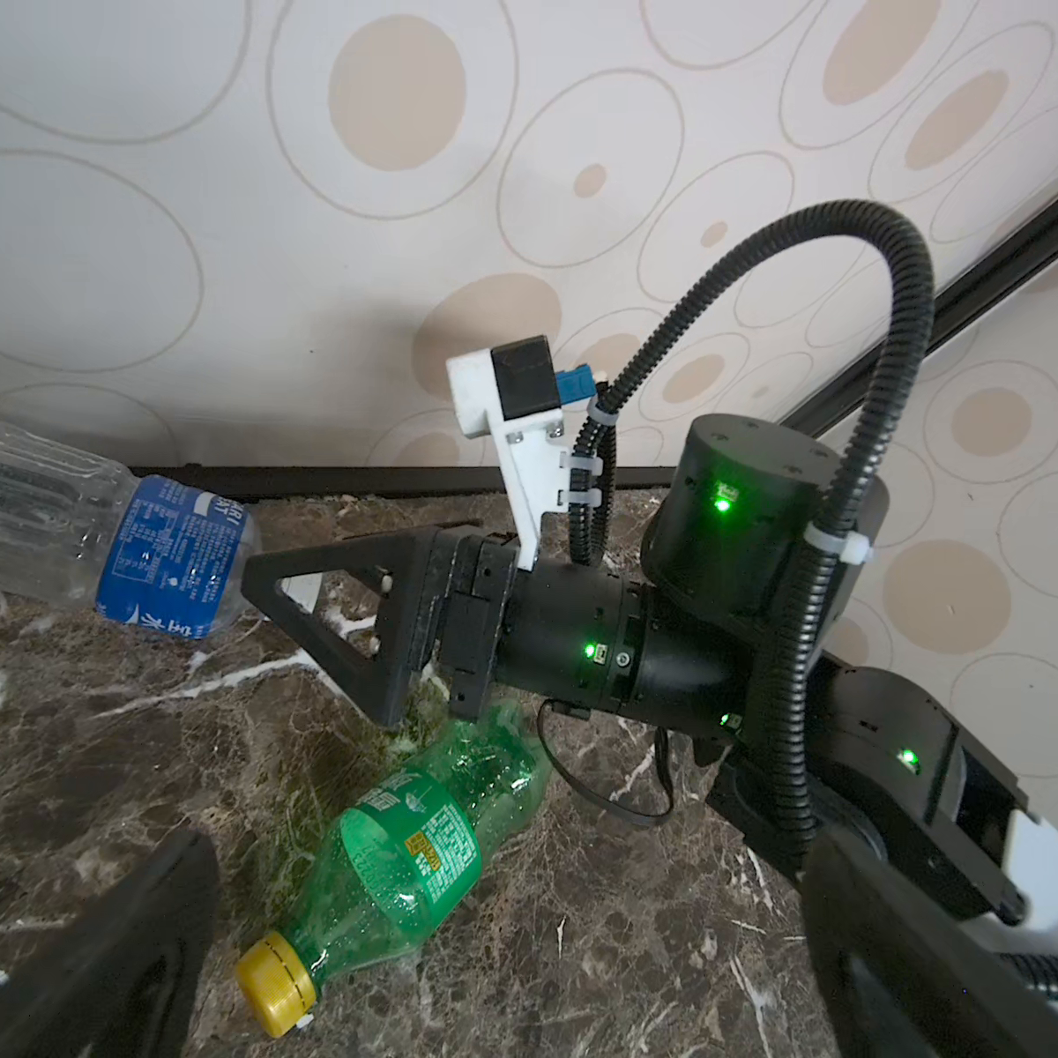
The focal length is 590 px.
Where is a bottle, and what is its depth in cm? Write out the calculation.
Pixel: (16, 512)
Edges: (54, 603), (93, 455)
Apparent size = sqrt((93 - 54)^2 + (603 - 455)^2) = 153 px
Actual size: about 6.0 cm
Distance = focal length * actual size / apparent size = 590 * 6.0 / 153 = 23.1 cm
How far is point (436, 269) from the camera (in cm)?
32.4
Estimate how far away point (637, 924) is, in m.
0.347
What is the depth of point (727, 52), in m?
0.277
